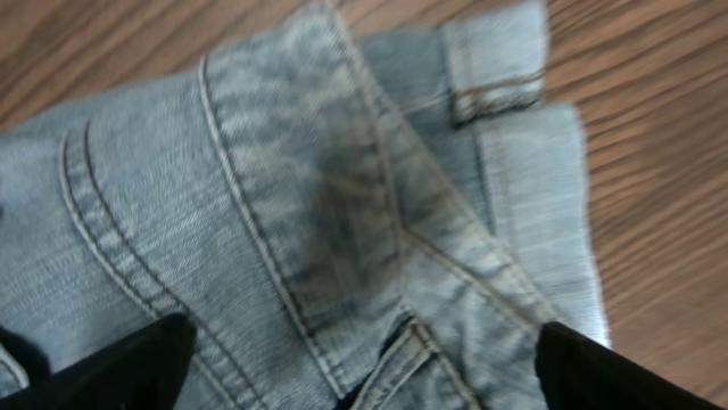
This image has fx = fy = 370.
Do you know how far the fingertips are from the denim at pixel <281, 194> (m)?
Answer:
Looks like 0.076 meters.
